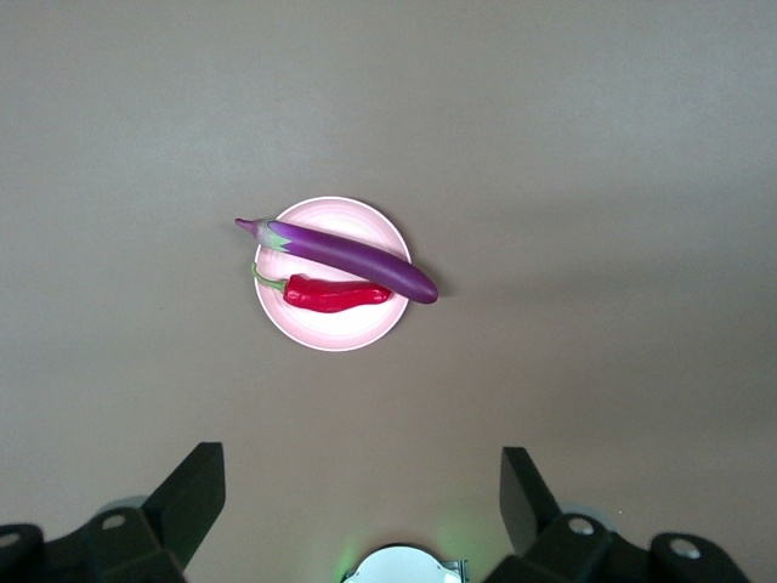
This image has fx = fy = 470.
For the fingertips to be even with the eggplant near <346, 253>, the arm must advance 0.39 meters.
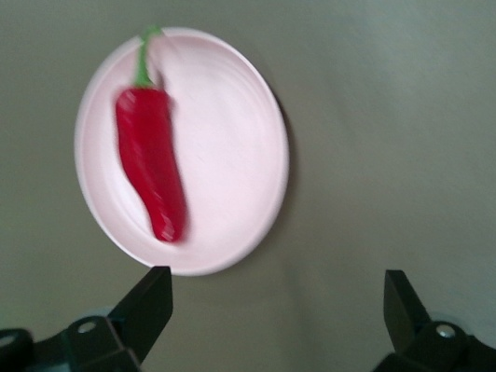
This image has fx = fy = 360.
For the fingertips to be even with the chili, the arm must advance 0.13 meters.
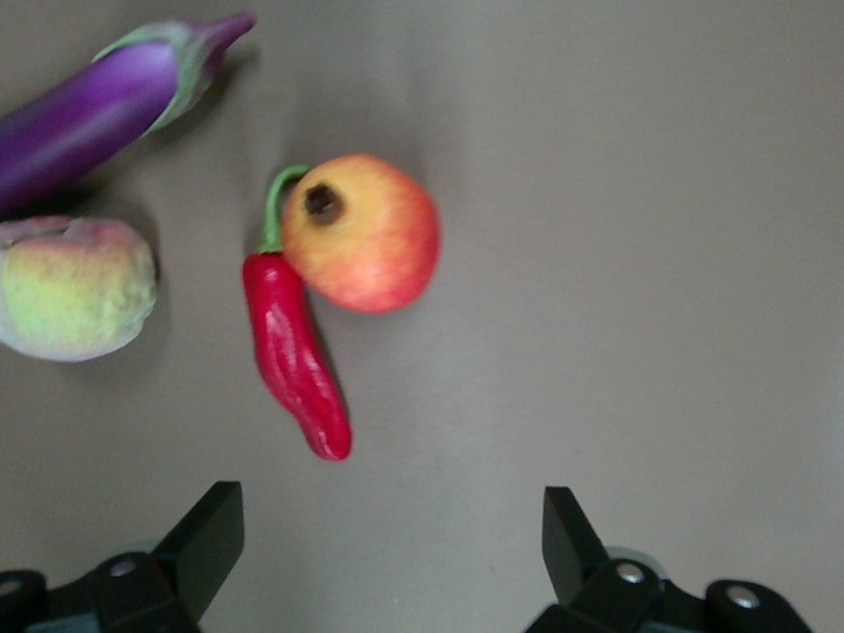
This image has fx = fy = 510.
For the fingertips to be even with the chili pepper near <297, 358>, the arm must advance 0.11 meters.
